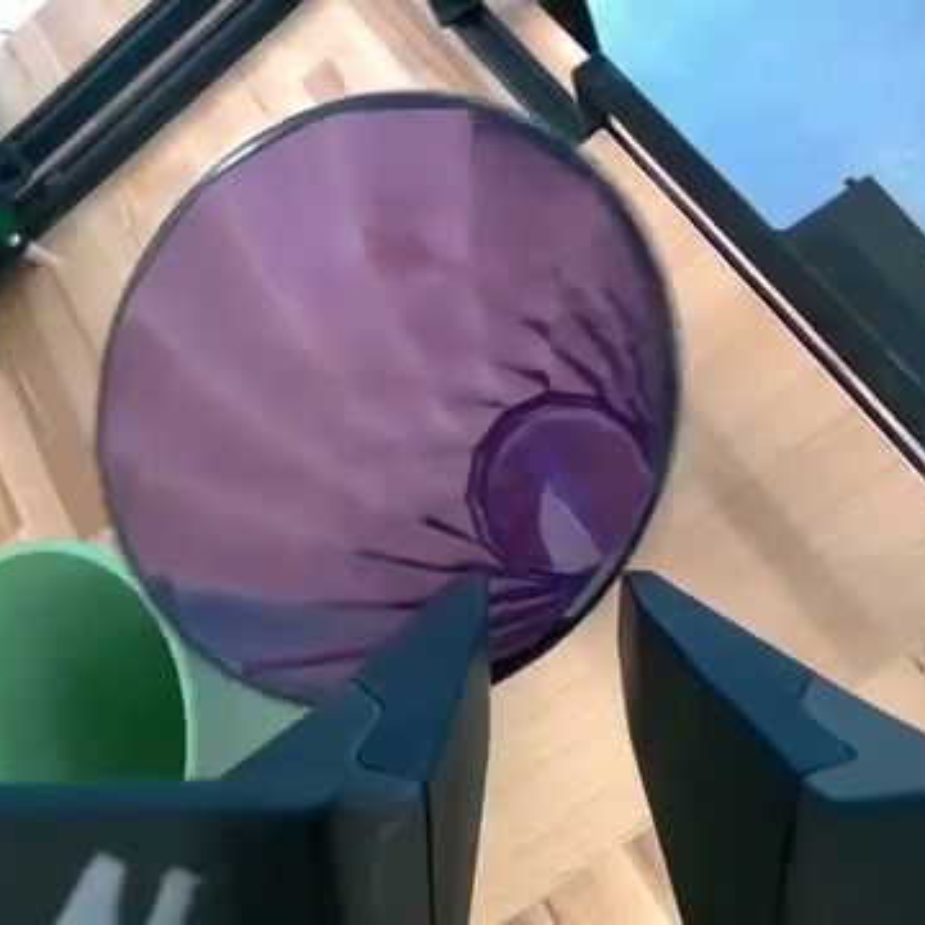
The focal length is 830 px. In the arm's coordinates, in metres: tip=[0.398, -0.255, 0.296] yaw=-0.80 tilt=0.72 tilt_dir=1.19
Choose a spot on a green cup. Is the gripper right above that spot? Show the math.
Green cup: at (52, 689)
Where the gripper would land: (728, 682)
Offset right in the picture ≈ -0.151 m
Offset up in the picture ≈ -0.009 m
Picture right, in the arm's axes = (cos(yaw), sin(yaw)) = (cos(-0.80), sin(-0.80)) = (0.697, -0.717)
Picture up, in the arm's axes = (-sin(yaw), cos(yaw)) = (0.717, 0.697)
Move = offset right × picture right + offset up × picture up = -0.151 × (0.697, -0.717) + (-0.009) × (0.717, 0.697) = (-0.112, 0.102) m
New position = tip + move = (0.398, -0.255) + (-0.112, 0.102) = (0.286, -0.153) m
Length of the move = √((-0.112)² + 0.102²) = 0.151 m
Lined up (within 0.02 m)? 0.151 ≥ 0.02, so no
